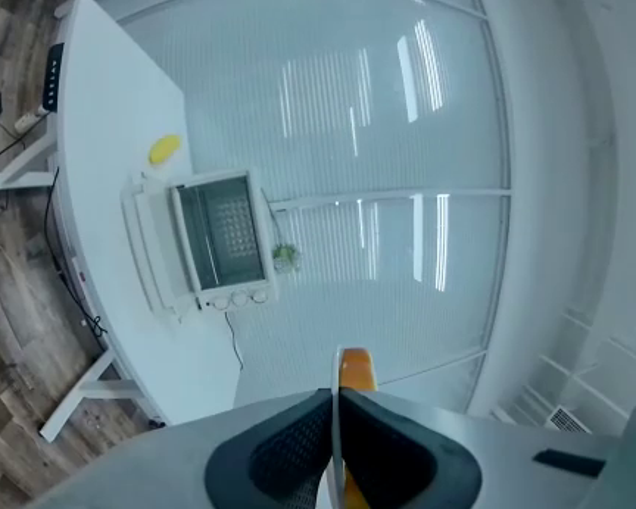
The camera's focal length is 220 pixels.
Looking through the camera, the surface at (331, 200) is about 95.2 centimeters away.
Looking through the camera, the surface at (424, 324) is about 120.6 centimeters away.
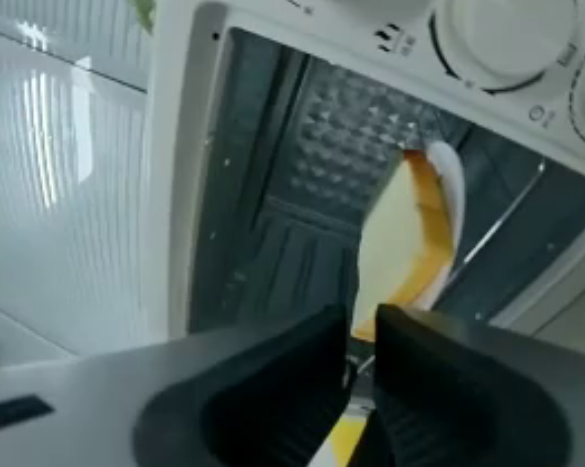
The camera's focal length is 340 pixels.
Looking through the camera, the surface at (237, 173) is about 23.9 centimeters away.
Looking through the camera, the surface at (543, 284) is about 18.9 centimeters away.
